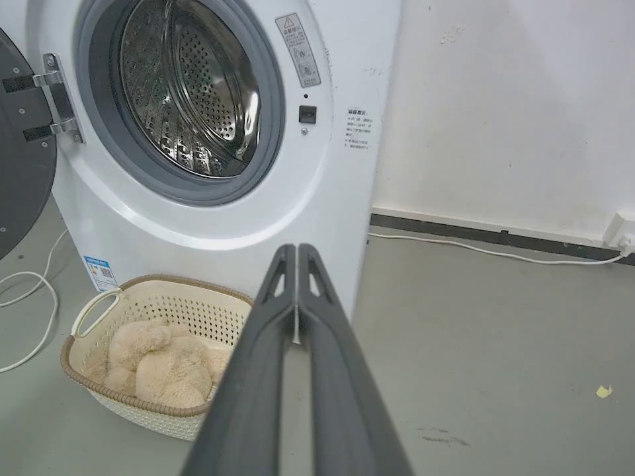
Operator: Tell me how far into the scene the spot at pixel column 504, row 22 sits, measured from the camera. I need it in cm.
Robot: 72.4
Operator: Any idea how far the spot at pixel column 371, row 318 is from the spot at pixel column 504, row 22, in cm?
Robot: 72.2
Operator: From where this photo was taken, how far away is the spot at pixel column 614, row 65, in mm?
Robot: 728
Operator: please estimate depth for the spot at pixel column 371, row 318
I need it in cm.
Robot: 77.3
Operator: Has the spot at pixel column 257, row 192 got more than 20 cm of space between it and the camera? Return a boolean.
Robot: True
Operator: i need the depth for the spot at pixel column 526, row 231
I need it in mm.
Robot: 978
